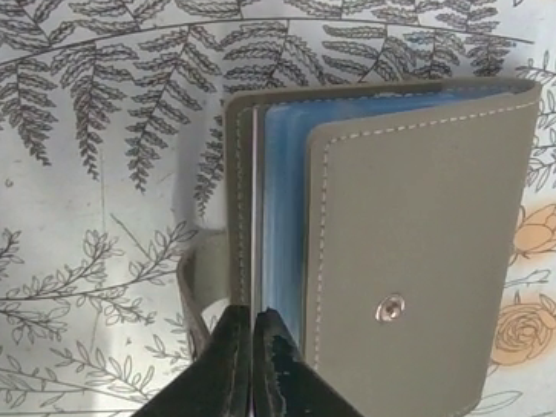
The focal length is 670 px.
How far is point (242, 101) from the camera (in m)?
0.169
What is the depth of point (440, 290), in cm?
18.2
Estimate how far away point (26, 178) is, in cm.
17.2
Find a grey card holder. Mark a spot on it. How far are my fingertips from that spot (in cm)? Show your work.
Where the fingertips would meet: at (254, 324), depth ≈ 14.9 cm
Grey card holder: at (374, 169), depth ≈ 15.7 cm
Forward = object depth - fingertip depth = 15.7 - 14.9 = 0.8 cm
Right of the fingertips ≈ 2.8 cm
Down from the fingertips ≈ -3.5 cm
Straight-line distance = √(forward² + right² + down²) = √(0.8² + 2.8² + (-3.5)²) = 4.6 cm
